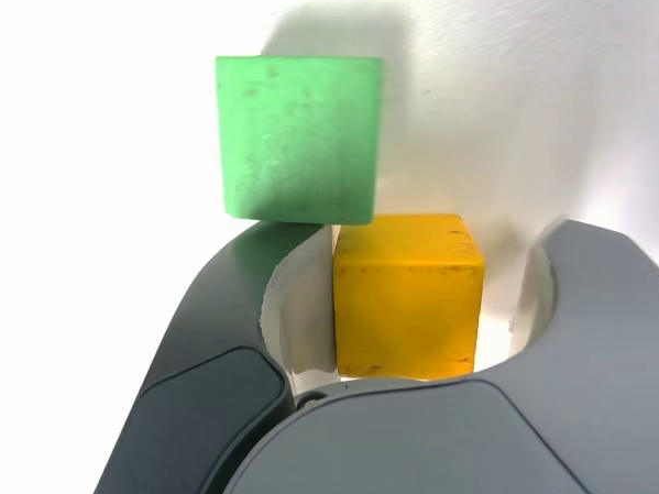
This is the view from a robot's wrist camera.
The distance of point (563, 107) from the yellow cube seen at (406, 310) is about 8 cm.
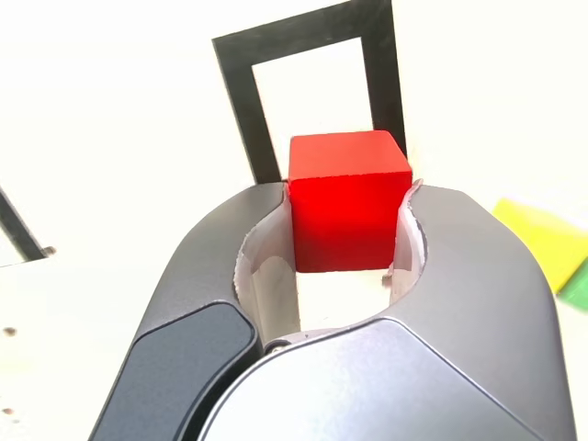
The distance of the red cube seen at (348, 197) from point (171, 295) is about 6 cm.
